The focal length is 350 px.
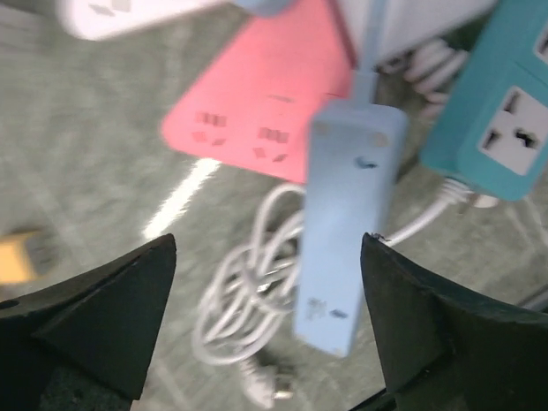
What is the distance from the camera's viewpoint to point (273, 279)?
286mm

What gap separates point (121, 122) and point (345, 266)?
0.661ft

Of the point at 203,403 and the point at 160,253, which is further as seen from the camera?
the point at 203,403

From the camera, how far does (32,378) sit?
68 millimetres

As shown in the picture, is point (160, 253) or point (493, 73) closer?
point (160, 253)

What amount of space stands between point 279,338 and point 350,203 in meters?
0.185

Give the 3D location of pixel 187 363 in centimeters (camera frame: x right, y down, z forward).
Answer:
(-8.6, 15.6, 34.4)

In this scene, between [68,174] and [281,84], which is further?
[68,174]

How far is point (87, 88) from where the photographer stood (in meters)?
0.266

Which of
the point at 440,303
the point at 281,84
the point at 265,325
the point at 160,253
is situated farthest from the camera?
the point at 265,325

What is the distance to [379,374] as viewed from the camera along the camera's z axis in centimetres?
30.9

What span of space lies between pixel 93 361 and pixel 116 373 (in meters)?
0.015

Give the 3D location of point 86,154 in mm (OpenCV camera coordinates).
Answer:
(-155, -42, 285)

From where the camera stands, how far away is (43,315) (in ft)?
0.233

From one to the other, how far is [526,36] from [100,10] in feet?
0.774

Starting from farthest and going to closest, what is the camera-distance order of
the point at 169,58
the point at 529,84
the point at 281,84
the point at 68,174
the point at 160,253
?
the point at 68,174, the point at 169,58, the point at 281,84, the point at 529,84, the point at 160,253

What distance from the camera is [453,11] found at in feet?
0.599

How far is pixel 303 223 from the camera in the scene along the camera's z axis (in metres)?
0.203

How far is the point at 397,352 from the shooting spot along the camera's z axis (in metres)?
0.102

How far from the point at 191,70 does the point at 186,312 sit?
211 millimetres

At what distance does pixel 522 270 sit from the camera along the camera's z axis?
10.04 inches

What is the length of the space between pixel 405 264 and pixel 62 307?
0.094 m

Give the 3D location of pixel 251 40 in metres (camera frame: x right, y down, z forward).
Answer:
(-0.013, -0.092, 0.193)
